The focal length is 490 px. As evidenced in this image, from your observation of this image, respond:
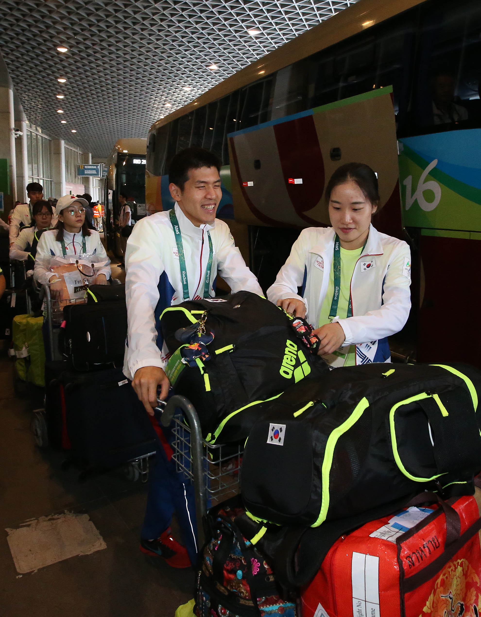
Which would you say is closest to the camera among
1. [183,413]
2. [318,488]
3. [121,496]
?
[318,488]

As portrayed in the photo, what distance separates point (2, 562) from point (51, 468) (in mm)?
922

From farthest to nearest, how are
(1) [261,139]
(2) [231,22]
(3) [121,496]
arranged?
(2) [231,22] > (1) [261,139] > (3) [121,496]

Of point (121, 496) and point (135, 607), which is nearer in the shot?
point (135, 607)

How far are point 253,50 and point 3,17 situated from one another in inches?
243

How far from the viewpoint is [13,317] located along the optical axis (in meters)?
4.93

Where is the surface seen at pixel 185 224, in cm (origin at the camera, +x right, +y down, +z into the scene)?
(-25, -38, 224)

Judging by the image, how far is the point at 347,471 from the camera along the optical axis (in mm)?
1213

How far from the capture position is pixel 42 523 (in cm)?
284

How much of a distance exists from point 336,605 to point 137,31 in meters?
13.5

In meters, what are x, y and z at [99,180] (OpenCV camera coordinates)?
(-14.25, -12.90, 49.97)

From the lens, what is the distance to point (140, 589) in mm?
2354

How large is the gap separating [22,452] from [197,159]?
262 centimetres

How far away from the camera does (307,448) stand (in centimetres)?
122

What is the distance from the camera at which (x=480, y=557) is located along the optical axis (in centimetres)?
155

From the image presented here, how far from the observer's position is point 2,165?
1488 centimetres

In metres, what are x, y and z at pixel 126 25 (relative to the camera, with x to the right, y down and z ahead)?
(-2.70, -6.69, 11.70)

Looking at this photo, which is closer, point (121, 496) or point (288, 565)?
point (288, 565)

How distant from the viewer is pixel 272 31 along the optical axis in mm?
11898

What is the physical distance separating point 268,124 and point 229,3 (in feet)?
21.4

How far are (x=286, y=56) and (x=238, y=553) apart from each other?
5.21 m

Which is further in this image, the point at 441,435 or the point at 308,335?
the point at 308,335

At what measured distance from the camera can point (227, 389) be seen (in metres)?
1.48
